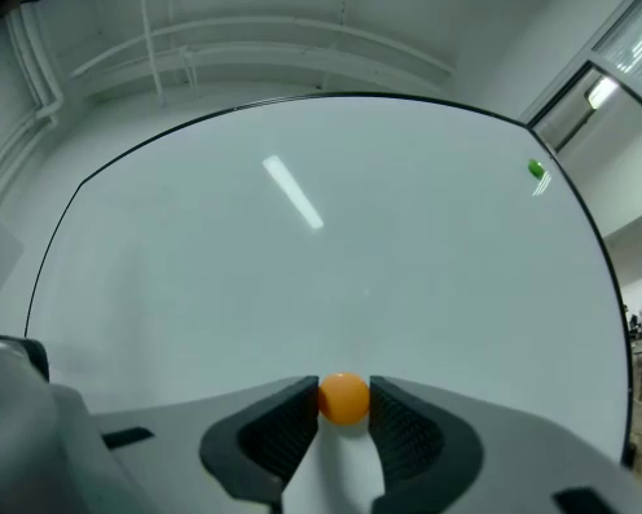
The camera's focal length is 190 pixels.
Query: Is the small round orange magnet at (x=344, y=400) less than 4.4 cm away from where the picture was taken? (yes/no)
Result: No.
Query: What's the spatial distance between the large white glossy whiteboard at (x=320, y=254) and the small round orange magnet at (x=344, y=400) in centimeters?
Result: 10.2
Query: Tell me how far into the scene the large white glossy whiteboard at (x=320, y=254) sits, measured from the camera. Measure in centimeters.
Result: 15.1
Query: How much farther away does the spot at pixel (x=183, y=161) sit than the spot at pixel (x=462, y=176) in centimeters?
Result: 7.5
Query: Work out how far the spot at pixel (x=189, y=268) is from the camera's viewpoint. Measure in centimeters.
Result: 16.3
